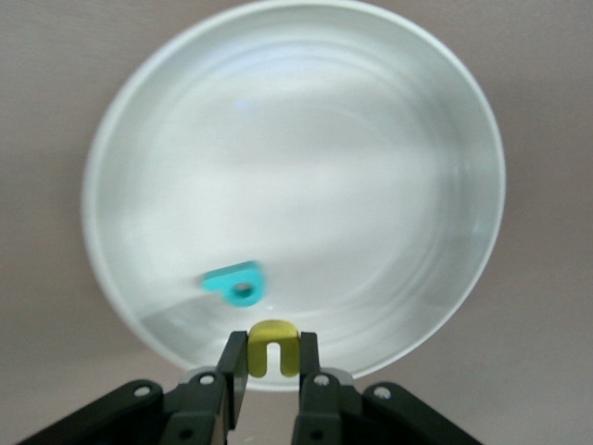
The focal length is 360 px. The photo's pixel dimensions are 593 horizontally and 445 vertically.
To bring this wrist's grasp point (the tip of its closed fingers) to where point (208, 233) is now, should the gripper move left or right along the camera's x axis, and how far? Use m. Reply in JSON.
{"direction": "left", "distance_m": 0.035}

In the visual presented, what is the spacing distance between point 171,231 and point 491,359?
0.778 ft

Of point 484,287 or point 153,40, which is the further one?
point 484,287

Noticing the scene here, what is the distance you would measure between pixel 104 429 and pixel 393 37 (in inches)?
6.62

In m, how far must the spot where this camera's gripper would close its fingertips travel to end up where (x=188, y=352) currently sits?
0.061

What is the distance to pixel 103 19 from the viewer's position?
0.481ft

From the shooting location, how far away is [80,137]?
6.41 inches

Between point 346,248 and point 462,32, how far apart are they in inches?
4.73

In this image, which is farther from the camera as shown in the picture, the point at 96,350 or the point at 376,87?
the point at 96,350

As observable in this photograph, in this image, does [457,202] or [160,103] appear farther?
[457,202]

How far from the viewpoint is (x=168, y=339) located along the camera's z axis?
19.1 centimetres

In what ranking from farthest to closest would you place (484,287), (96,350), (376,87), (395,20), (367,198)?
1. (484,287)
2. (96,350)
3. (367,198)
4. (376,87)
5. (395,20)

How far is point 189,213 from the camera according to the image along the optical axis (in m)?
0.176

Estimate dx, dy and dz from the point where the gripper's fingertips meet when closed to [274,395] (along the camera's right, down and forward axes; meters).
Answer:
(-0.005, 0.056, 0.078)

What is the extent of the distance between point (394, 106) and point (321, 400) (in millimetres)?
130

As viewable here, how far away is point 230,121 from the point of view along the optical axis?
0.533ft

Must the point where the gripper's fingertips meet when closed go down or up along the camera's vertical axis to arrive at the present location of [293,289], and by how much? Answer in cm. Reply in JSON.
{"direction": "up", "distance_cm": 2.3}

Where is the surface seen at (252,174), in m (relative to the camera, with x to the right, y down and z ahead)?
(-0.022, -0.024, 0.174)

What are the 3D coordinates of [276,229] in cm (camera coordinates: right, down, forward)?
(-1.2, 0.3, 18.8)

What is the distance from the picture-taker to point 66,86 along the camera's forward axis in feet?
0.506

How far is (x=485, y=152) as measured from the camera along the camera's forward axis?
0.563 feet

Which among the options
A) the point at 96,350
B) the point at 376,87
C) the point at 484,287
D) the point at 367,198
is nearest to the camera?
the point at 376,87

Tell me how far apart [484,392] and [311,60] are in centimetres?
26.7

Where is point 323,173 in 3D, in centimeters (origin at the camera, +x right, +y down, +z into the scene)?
(1.2, -2.5, 17.9)

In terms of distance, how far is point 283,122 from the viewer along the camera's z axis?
0.167 metres

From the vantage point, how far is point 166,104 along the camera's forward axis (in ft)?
0.492

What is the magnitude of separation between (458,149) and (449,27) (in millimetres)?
57
